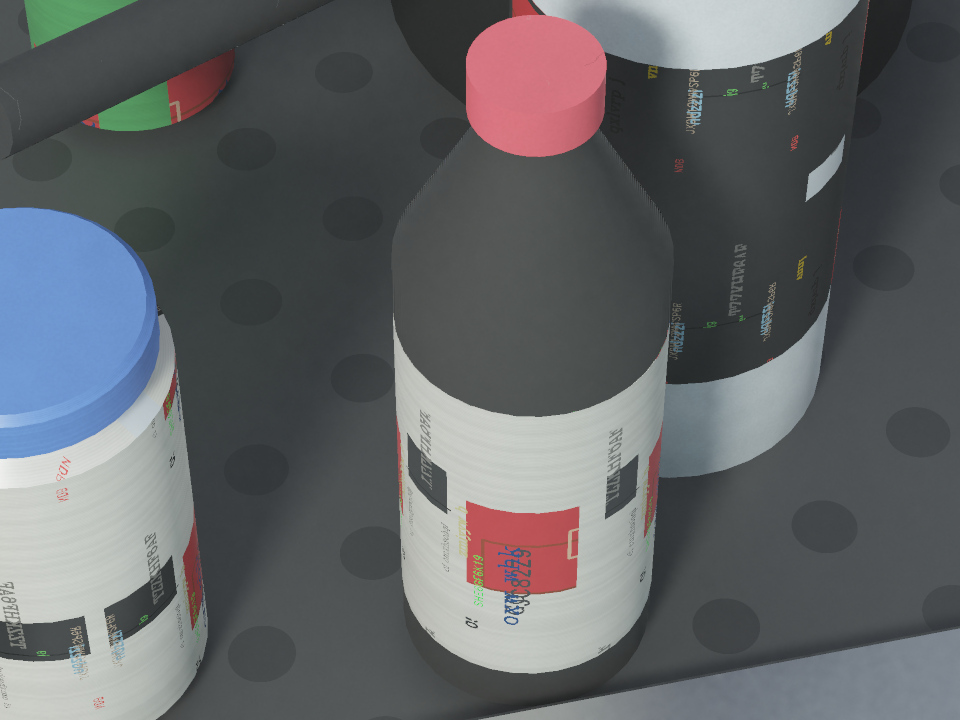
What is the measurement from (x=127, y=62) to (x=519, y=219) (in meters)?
0.15

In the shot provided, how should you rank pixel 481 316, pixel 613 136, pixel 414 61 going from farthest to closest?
pixel 414 61, pixel 613 136, pixel 481 316

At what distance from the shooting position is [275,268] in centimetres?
87.2

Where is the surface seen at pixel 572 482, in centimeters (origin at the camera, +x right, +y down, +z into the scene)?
(2.2, 2.9, 70.6)

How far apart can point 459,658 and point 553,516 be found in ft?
0.23

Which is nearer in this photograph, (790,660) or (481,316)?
(481,316)

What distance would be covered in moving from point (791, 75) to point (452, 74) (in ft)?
0.70

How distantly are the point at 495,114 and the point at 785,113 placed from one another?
0.359ft

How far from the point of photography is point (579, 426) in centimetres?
69.1

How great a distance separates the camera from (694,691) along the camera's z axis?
0.77 meters

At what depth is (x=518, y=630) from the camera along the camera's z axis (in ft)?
2.46

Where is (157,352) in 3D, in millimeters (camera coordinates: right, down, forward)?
(-74, -2, 692)

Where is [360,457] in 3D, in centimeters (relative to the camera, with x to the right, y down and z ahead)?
(-3.3, 2.7, 82.8)

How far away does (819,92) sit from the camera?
2.386 ft

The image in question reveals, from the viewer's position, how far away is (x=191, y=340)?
2.805 feet

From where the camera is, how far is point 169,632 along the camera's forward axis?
29.44 inches

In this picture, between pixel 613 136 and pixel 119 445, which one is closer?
pixel 119 445

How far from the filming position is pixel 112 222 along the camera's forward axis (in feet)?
2.90

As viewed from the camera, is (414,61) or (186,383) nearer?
(186,383)

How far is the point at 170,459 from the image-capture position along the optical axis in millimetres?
709

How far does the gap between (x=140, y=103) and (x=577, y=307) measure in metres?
0.26

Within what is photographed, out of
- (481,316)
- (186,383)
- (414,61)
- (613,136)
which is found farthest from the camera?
(414,61)

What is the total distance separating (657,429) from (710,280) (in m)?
0.06
